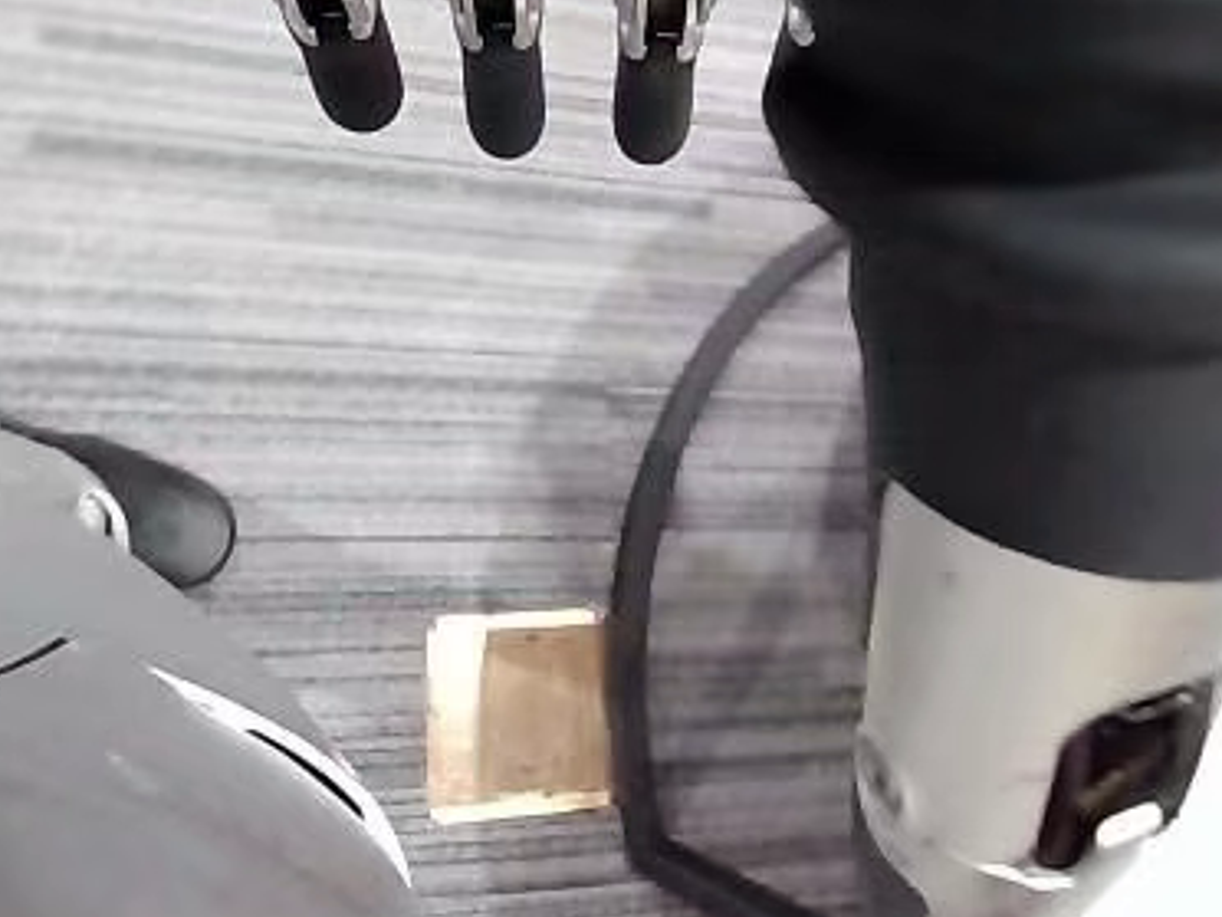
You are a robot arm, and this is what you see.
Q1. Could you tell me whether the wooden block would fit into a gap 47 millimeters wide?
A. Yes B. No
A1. B.

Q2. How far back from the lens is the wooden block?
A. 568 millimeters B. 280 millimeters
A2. A.

